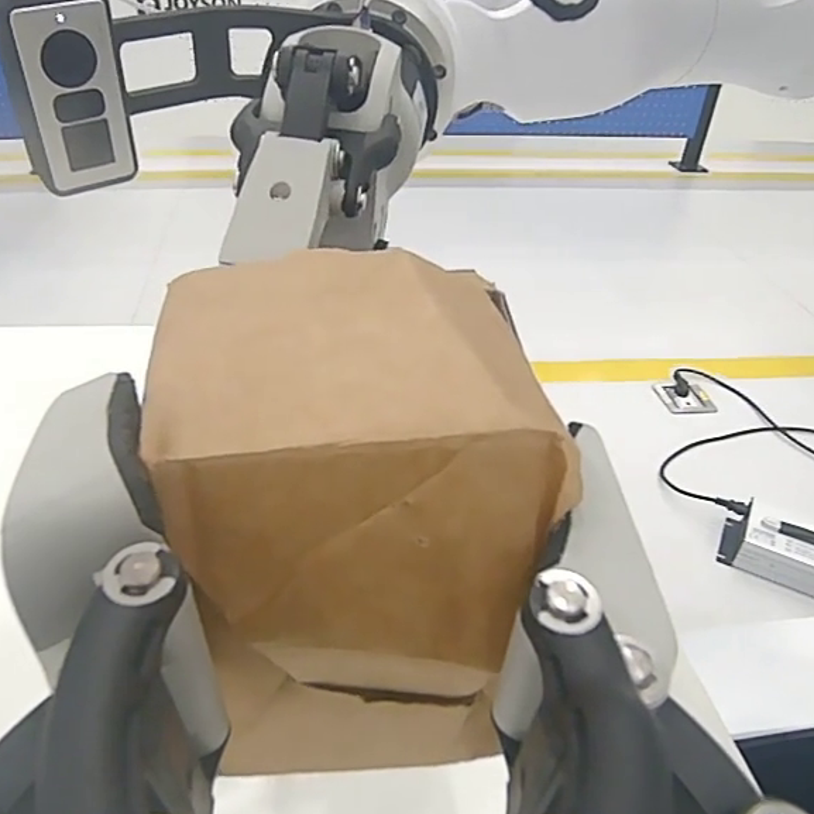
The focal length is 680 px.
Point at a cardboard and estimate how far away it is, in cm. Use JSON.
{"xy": [359, 459], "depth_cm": 9.8}
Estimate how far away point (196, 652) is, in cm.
9.2
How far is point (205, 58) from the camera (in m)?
0.259
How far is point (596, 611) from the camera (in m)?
0.087
